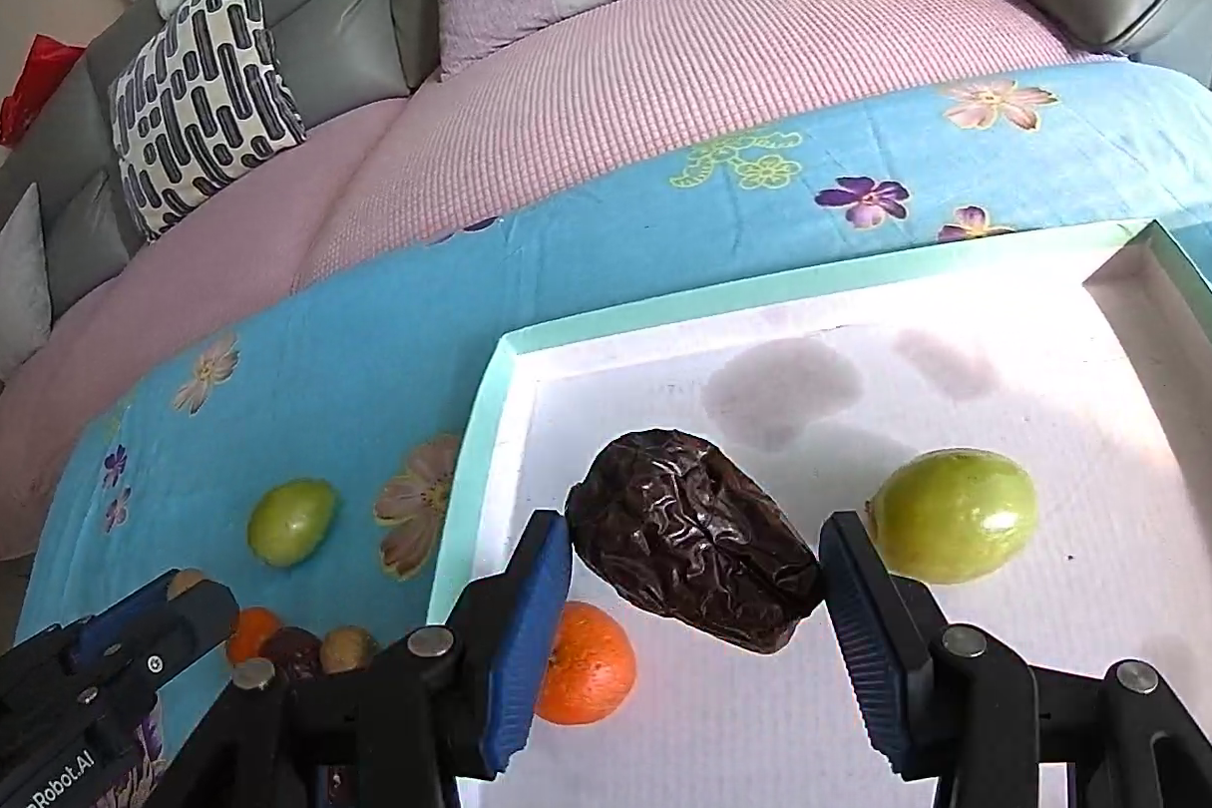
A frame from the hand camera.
Comparing the wrinkled dark date at pixel column 672, row 527 and the green fruit at pixel column 950, row 518, the more distant object is the green fruit.
Straight-line distance, the green fruit at pixel column 950, row 518 to the wrinkled dark date at pixel column 672, row 527: 3 inches.
The span of the wrinkled dark date at pixel column 672, row 527 along its longest direction is 2 inches.
